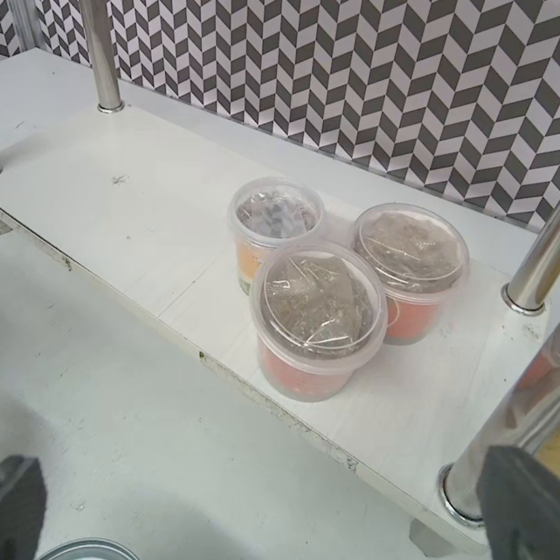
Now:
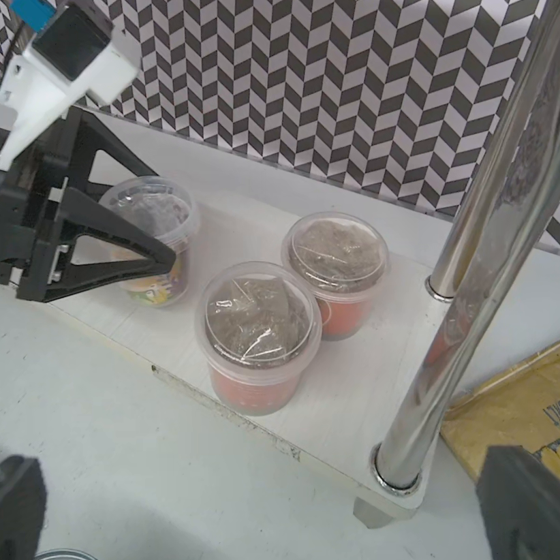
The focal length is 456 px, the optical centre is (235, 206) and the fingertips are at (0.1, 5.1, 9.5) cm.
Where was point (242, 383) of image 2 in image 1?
[299, 369]
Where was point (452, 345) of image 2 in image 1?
out of view
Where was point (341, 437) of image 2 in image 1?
[404, 451]
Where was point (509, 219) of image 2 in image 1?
out of view
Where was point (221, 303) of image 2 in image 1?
[278, 284]
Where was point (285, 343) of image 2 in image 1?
[350, 331]
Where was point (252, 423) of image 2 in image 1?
[305, 424]
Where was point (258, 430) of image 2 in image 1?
[311, 433]
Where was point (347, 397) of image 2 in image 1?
[412, 407]
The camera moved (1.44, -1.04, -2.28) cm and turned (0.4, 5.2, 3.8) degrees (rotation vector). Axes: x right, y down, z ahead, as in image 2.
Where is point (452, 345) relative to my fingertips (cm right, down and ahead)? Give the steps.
Match in image 1: out of view, so can't triangulate
Depth ~ 19.4 cm
Right of the camera ~ 9.1 cm
Down from the camera ~ 5.5 cm
Offset = (right, down, depth) - fingertips = (9.1, 5.5, 19.4) - (0.1, 5.1, 9.5) = (9.0, 0.4, 9.9) cm
Is that point where the fingertips would close? no
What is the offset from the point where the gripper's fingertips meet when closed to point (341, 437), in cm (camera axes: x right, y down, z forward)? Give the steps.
Match in image 1: (404, 451)
Lens distortion: small
Without the rotation = (404, 451) rotated by (-0.4, -5.2, -3.8) degrees = (374, 438)
Parallax in x = 374 - 341 = 33 px
Pixels from centre = 374 - 235 = 139 px
Depth = (focal length * move right - pixels from centre * move ahead) / parallax = (456 * 1.44 - 139 * (-2.28)) / 33 = (656.64 - (-316.92)) / 33 = 973.56 / 33 = 29.5 cm
Right of the camera ~ 6.8 cm
Down from the camera ~ 13.9 cm
Offset = (right, down, depth) - fingertips = (6.8, 13.9, 29.5) - (0.1, 5.1, 9.5) = (6.7, 8.8, 20.0) cm
Is that point where the fingertips would close? no
